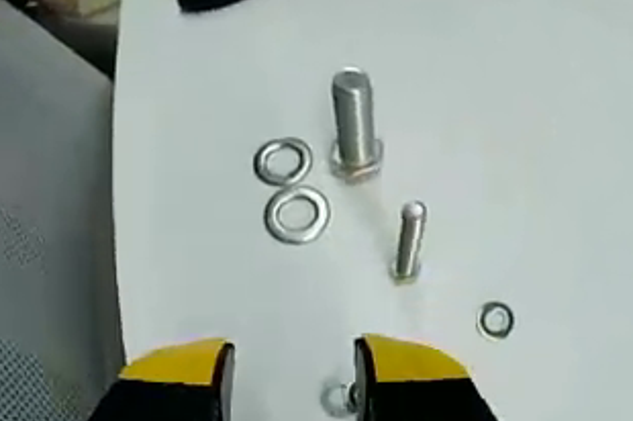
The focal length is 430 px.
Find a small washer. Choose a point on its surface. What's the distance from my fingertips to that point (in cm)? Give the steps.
Where the fingertips would meet: pixel (307, 328), depth ≈ 12.8 cm
Small washer: pixel (295, 236), depth ≈ 22.7 cm
Forward = object depth - fingertip depth = 22.7 - 12.8 = 9.9 cm
Right of the fingertips ≈ 0.1 cm
Down from the fingertips ≈ -1.1 cm
Straight-line distance = √(forward² + right² + down²) = √(9.9² + 0.1² + (-1.1)²) = 10.0 cm
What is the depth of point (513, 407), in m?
0.146
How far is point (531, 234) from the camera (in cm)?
19.7
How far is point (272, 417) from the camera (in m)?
0.169
